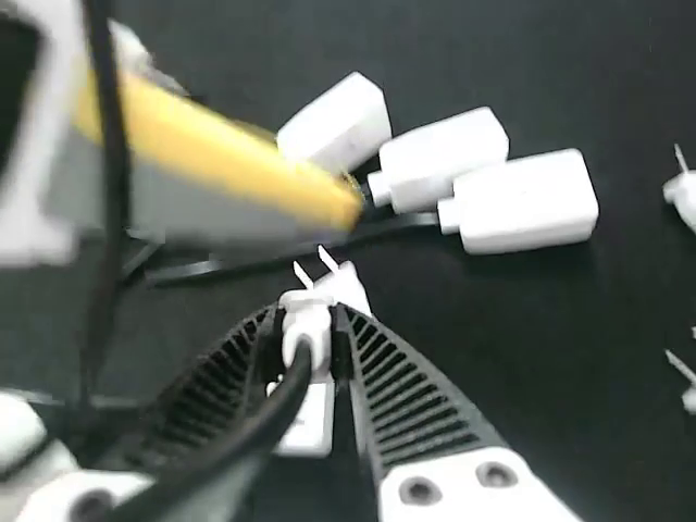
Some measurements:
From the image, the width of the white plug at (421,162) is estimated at 3.0 cm.
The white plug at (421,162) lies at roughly 19.6 cm from the camera.
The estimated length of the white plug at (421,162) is 5.7 cm.
